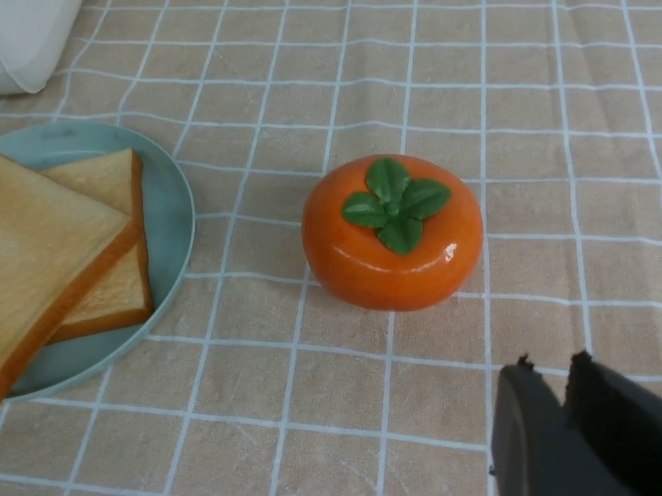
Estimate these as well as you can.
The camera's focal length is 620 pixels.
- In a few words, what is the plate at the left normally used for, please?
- Serving or holding food
- Is point 114,352 located more distant from the camera compared to point 584,79?
- No.
- Camera distance of point 89,388? Reply in plain English.
- Close to 12.5 inches.
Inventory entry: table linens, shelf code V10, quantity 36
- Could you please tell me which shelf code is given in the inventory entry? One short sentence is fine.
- The shelf code is V10.
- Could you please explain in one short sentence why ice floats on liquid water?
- Ice floats because it is less dense than liquid water.
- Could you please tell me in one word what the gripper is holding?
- Nothing
- Is the separation between the plate located at 174,207 and the camera under 20 inches?
- Yes.
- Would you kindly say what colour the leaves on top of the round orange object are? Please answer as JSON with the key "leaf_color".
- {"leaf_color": "green"}
